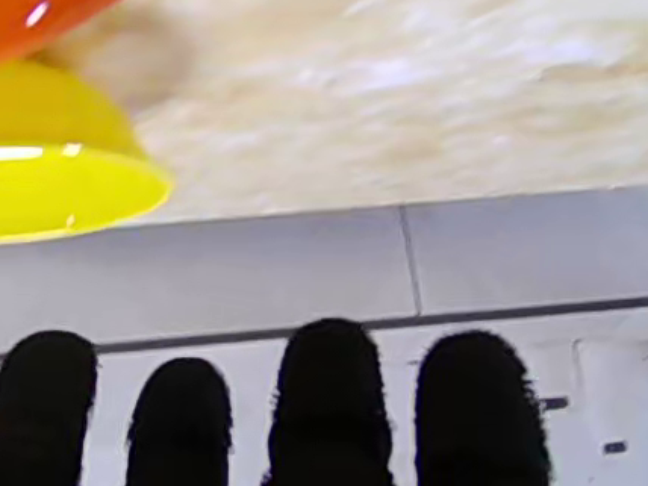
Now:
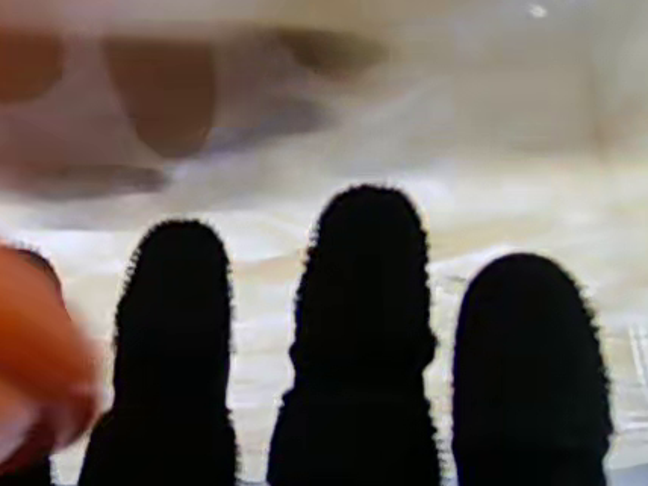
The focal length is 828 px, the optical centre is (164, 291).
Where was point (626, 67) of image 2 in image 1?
out of view
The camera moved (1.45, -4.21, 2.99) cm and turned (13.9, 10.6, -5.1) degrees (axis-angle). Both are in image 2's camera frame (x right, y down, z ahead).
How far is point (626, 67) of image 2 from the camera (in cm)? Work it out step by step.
Match in image 1: out of view, so can't triangulate
Depth by eye ≈ 11.8 cm
